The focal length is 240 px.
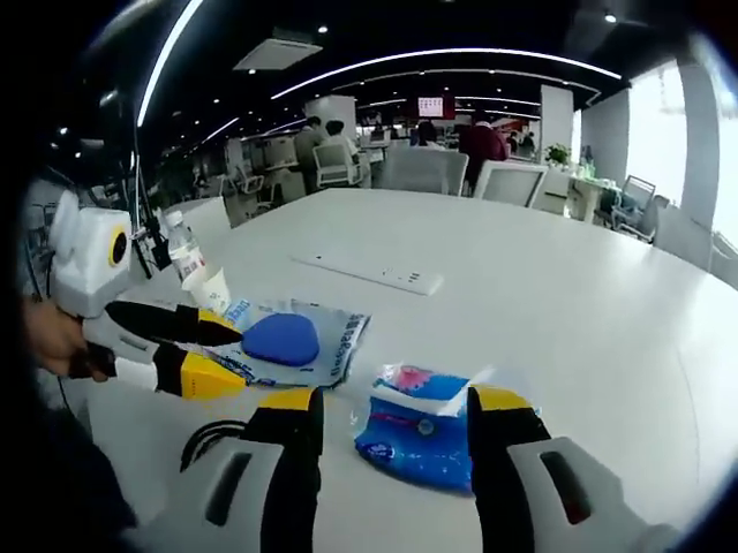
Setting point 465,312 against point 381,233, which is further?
point 381,233

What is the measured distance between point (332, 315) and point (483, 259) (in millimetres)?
290

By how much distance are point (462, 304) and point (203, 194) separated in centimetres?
550.7

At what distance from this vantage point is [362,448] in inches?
6.17

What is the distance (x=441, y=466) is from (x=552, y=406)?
0.133 m

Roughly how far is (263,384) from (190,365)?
0.390 ft

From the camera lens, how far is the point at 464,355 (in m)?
0.253

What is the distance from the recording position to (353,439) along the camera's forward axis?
0.178 m

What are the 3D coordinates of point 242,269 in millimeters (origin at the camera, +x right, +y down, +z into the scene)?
(-310, -25, 457)

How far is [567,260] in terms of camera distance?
418mm

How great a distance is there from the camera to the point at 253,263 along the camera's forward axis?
0.476 m

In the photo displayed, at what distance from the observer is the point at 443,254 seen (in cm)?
45.6

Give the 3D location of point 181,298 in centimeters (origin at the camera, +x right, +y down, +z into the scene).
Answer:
(-42.8, 3.7, 37.2)

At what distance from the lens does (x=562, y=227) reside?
23.41 inches

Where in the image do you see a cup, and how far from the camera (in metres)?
[215, 293], 0.283 metres

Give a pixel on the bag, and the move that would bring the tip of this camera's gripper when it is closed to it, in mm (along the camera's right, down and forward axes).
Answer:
(343, 335), offset (-62, 7, 140)

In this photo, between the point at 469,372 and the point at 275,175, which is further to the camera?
the point at 275,175

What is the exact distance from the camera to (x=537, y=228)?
571mm

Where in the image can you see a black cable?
(215, 439)

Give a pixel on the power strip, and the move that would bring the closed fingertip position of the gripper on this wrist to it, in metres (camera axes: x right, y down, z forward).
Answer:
(371, 273), offset (-0.038, -0.067, 0.278)

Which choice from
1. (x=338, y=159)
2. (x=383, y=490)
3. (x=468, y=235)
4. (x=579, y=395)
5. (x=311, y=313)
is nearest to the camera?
(x=383, y=490)

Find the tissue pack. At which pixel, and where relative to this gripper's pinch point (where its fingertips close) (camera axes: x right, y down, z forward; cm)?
(421, 424), offset (1.4, 5.3, 3.3)
